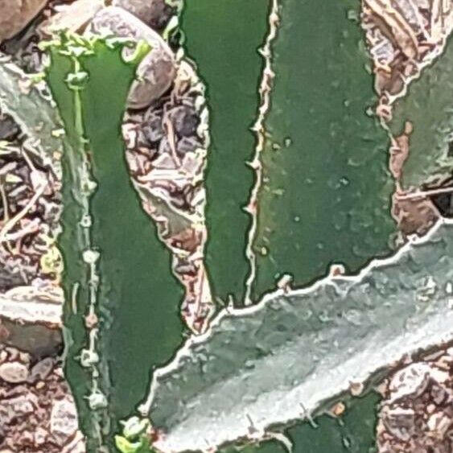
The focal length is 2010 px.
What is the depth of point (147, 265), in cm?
66.5
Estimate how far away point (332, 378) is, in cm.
56.9
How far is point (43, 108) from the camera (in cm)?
73.8
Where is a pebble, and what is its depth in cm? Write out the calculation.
Pixel: (152, 62)
Opposite edges: (112, 6), (162, 93)
Size in the image = √((162 − 112)² + (93 − 6)²) = 100 px
Actual size ≈ 5.2 cm
Depth = focal length × actual size ÷ size in the image = 2010 × 5.2 ÷ 100 = 104.5 cm
